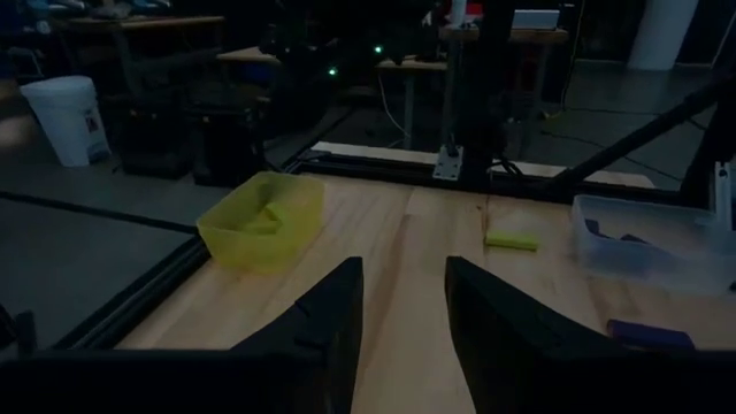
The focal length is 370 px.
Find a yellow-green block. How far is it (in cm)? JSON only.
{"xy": [522, 242], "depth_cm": 56.8}
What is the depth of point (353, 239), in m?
0.588
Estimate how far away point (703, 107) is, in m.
0.554
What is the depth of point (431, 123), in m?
3.087
